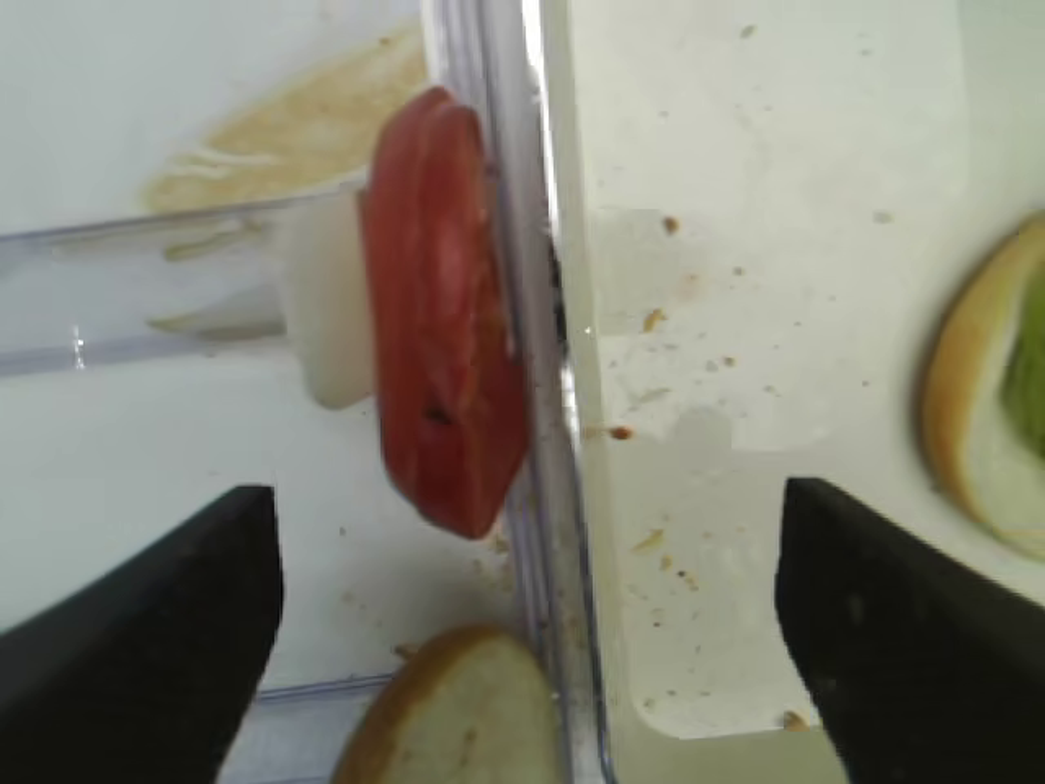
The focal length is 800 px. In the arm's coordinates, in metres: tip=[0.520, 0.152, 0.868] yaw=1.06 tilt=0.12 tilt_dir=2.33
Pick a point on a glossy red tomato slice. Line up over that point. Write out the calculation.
Glossy red tomato slice: at (441, 384)
Going straight down, the gripper lands at: (517, 422)
Gap right in the image ≈ -0.015 m
Gap up in the image ≈ 0.015 m
Image right, in the arm's axes = (cos(yaw), sin(yaw)) = (cos(1.06), sin(1.06)) = (0.489, 0.872)
Image up, in the arm's axes = (-sin(yaw), cos(yaw)) = (-0.872, 0.489)
Move = gap right × image right + gap up × image up = -0.015 × (0.489, 0.872) + 0.015 × (-0.872, 0.489) = (-0.020, -0.006) m
Goal = tip + move = (0.520, 0.152) + (-0.020, -0.006) = (0.500, 0.146) m
Length of the move = √((-0.020)² + (-0.006)²) = 0.021 m
Lined up before moving (within 0.02 m)? 0.021 ≥ 0.02, so no
